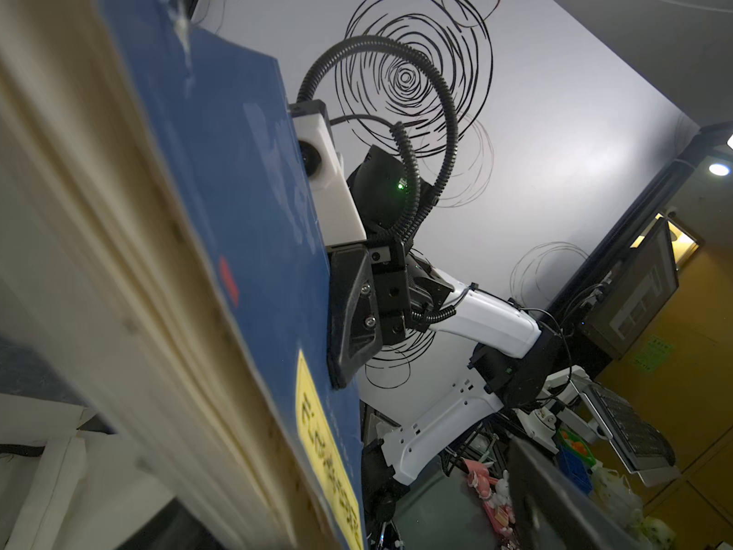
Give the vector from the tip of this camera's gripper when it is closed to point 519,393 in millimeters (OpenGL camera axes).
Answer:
(202, -98, -309)

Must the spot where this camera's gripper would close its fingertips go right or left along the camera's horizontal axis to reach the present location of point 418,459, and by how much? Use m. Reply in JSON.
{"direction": "right", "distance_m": 0.076}

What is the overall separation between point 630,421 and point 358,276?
86.0cm

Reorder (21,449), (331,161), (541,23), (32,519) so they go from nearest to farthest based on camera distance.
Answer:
1. (331,161)
2. (32,519)
3. (21,449)
4. (541,23)

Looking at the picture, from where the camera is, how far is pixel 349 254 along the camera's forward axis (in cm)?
18.5

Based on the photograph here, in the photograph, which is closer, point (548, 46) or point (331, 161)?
point (331, 161)

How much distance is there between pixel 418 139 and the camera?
2.224 feet

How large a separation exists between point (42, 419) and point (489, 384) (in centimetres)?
60.0

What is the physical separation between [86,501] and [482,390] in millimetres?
512

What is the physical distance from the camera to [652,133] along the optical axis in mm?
623

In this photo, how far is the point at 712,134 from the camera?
0.572 metres

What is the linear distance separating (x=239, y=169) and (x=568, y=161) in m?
0.776

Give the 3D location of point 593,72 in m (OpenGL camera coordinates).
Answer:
(0.467, 0.389, -0.611)

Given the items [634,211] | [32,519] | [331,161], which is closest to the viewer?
[331,161]

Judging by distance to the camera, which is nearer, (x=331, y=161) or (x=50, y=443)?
(x=331, y=161)

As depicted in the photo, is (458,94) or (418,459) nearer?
(418,459)

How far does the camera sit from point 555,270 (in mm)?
700

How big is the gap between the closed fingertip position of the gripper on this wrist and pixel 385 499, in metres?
0.447

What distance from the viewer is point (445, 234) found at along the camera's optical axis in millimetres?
710

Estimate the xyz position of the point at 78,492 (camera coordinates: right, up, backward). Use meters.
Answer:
(-0.345, -0.244, -0.382)

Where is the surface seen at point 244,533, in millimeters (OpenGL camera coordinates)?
(-24, -47, -61)

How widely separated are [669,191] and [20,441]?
3.784 feet

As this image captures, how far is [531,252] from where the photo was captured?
697 mm

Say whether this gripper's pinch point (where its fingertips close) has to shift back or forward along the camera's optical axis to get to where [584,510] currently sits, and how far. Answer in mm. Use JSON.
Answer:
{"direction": "back", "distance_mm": 31}

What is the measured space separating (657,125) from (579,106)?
0.556 feet

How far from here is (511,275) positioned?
2.336 feet

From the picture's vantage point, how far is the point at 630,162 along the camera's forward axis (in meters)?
0.638
